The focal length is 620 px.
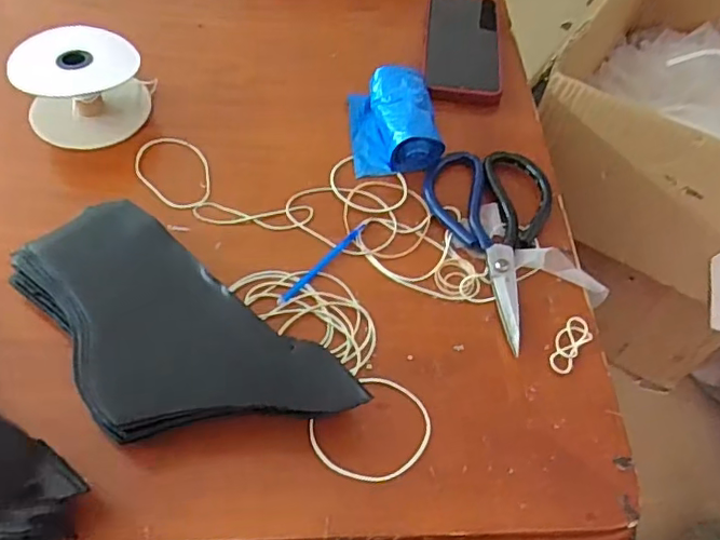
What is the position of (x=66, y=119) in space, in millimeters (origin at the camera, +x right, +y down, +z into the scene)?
(-260, -134, 562)

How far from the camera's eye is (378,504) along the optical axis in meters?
0.38

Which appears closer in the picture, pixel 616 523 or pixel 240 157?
pixel 616 523

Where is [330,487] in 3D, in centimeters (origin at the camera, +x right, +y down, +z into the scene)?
(-1.8, 13.4, 38.4)

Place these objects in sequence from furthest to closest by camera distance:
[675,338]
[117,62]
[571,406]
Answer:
[675,338] → [117,62] → [571,406]

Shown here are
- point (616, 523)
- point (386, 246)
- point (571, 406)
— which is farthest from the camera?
point (386, 246)

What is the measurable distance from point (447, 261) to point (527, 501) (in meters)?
0.19

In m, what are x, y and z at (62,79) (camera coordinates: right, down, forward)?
(-0.251, -0.161, 0.533)

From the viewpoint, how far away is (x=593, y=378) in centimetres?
43.7

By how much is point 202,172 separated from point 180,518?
28.6cm

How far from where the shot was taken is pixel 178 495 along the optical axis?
38.2 cm

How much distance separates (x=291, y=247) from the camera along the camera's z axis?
1.608ft

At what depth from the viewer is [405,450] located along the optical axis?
1.307 feet

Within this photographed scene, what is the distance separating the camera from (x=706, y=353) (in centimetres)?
79.4

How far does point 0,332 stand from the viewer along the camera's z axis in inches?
17.53

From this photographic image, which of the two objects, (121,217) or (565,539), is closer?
(565,539)

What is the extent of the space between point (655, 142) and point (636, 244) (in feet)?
0.37

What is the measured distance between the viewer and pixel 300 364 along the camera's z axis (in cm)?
38.0

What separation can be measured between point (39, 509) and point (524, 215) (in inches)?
15.48

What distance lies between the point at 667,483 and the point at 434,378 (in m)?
0.68

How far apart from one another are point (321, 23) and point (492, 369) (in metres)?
0.43

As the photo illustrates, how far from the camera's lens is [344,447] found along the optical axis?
1.306 feet

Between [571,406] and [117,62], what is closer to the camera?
[571,406]
